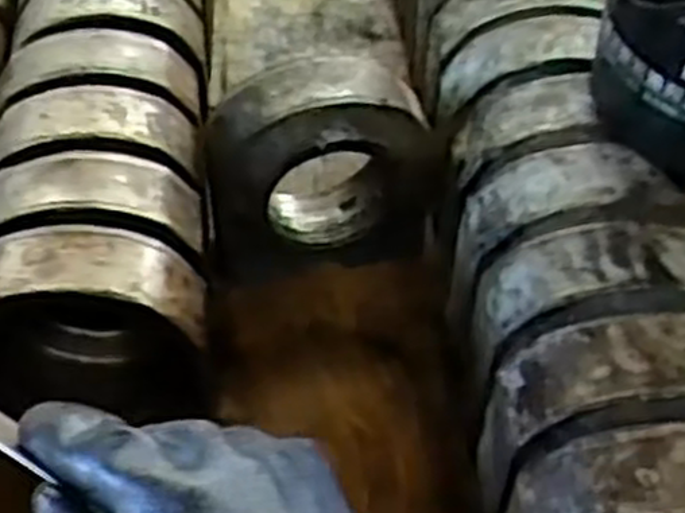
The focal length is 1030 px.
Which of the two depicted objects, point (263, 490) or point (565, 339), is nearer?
point (263, 490)

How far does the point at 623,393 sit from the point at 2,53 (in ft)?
2.592

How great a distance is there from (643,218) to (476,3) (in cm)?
37.0

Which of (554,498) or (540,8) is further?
(540,8)

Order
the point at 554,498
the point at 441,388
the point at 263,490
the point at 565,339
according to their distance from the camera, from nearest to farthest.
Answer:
the point at 263,490
the point at 554,498
the point at 565,339
the point at 441,388

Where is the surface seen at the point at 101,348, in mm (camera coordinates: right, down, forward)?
(-233, 89, 980)

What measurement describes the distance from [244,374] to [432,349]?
0.201 m

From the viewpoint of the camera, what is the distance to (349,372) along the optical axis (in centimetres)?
108.4

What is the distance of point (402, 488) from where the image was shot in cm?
98.6

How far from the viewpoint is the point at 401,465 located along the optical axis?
100.1 centimetres

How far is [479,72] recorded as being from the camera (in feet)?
3.654

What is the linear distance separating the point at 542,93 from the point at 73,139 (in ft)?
1.516

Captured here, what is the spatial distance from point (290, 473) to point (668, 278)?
1.957 feet

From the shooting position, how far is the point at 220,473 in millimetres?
353

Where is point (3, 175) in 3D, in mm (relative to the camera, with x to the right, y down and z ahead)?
(-327, -79, 968)

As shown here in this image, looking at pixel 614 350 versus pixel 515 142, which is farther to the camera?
pixel 515 142

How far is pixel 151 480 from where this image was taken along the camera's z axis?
1.133 feet

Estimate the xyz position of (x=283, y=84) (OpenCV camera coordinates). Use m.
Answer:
(-0.059, -0.173, 1.039)

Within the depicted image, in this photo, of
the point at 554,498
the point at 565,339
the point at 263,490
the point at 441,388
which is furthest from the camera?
the point at 441,388

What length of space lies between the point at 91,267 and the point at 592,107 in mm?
499

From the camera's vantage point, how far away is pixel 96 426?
0.381 meters

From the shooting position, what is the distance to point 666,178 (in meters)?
0.961

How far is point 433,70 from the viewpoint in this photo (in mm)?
1223
